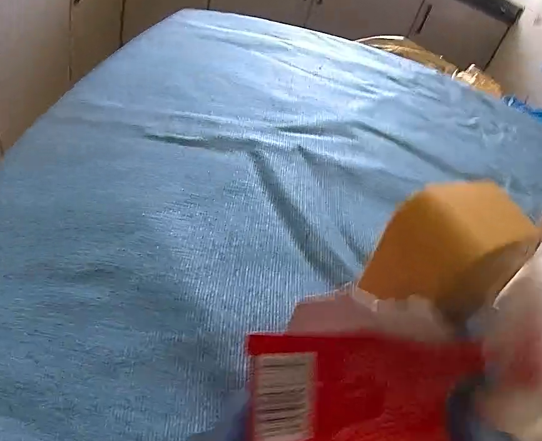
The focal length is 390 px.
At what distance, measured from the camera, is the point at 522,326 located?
0.10 m

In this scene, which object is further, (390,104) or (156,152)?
(390,104)

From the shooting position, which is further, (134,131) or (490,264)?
(134,131)

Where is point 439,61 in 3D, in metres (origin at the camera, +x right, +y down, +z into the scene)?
(0.349, -0.374, 0.754)

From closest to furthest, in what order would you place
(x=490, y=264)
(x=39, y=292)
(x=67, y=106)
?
(x=490, y=264) < (x=39, y=292) < (x=67, y=106)

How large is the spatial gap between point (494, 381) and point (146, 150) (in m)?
0.20

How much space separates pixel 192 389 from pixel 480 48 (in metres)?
1.52

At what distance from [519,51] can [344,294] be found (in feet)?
4.49

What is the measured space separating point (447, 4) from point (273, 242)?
1.38 m

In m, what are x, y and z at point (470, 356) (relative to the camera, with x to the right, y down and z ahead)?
(0.065, 0.043, 0.108)

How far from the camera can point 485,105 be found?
1.245 feet

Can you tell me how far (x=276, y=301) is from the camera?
149mm

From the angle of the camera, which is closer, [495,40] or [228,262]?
[228,262]

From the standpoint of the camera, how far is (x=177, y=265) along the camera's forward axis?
15.4 cm

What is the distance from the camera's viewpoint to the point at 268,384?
101 mm

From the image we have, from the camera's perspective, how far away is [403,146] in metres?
0.26

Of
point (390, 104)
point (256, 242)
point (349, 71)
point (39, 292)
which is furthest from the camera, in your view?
point (349, 71)

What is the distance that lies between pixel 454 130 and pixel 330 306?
0.26 m

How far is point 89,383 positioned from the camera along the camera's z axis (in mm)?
113

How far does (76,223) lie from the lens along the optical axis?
16.0 cm

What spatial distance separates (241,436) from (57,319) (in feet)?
0.28

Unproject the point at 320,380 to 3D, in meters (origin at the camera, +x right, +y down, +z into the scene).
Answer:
(0.014, 0.046, 0.103)

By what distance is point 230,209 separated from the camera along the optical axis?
0.18 meters
